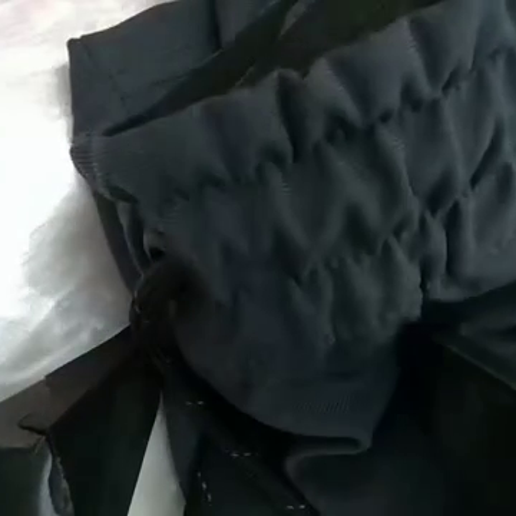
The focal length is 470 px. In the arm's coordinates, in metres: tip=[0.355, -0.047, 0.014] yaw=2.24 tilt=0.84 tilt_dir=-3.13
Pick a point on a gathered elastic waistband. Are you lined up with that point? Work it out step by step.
Gathered elastic waistband: pixel (320, 215)
Spot straight below the gripper: (281, 343)
Offset right in the image ≈ -0.012 m (as if seen from straight overhead; perspective puts the point's pixel right of the landing spot)
Offset up in the image ≈ 0.021 m
Image right, in the arm's axes = (cos(yaw), sin(yaw)) = (cos(2.24), sin(2.24)) = (-0.620, 0.784)
Image up, in the arm's axes = (-sin(yaw), cos(yaw)) = (-0.784, -0.620)
Move = offset right · image right + offset up · image up = -0.012 · (-0.620, 0.784) + 0.021 · (-0.784, -0.620) = (-0.009, -0.022) m
Goal = tip + move = (0.355, -0.047) + (-0.009, -0.022) = (0.346, -0.069) m
Distance to move = √((-0.009)² + (-0.022)²) = 0.024 m
Lined up (within 0.02 m)? 0.024 ≥ 0.02, so no
